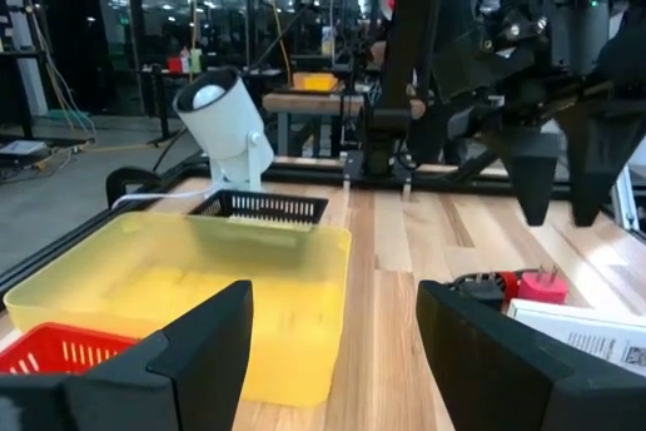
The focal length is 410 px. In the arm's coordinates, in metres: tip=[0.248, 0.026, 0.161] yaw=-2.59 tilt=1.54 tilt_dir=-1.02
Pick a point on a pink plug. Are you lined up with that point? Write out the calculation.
Pink plug: at (541, 287)
Going straight down, the gripper lands: below the image
Error right in the image ≈ 0.219 m
Error up in the image ≈ 0.238 m
Image right, in the arm's axes = (cos(yaw), sin(yaw)) = (cos(-2.59), sin(-2.59)) = (-0.852, -0.524)
Image up, in the arm's axes = (-sin(yaw), cos(yaw)) = (0.524, -0.852)
Move = error right × image right + error up × image up = 0.219 × (-0.852, -0.524) + 0.238 × (0.524, -0.852) = (-0.062, -0.318) m
Goal = tip + move = (0.248, 0.026) + (-0.062, -0.318) = (0.186, -0.292) m
Length of the move = √((-0.062)² + (-0.318)²) = 0.324 m
Lined up (within 0.02 m)? 0.324 ≥ 0.02, so no
